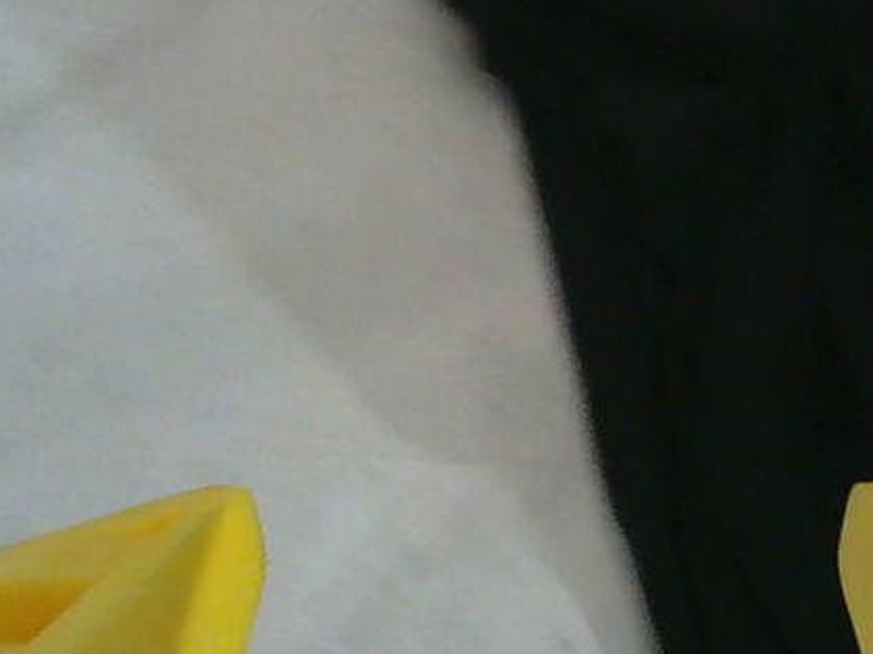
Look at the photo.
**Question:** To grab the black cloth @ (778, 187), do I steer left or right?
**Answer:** right

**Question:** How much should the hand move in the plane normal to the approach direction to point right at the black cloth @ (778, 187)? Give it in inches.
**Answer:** right by 3.4in, down by 1.8in

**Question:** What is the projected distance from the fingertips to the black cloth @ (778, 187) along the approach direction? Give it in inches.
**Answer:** 8.1in

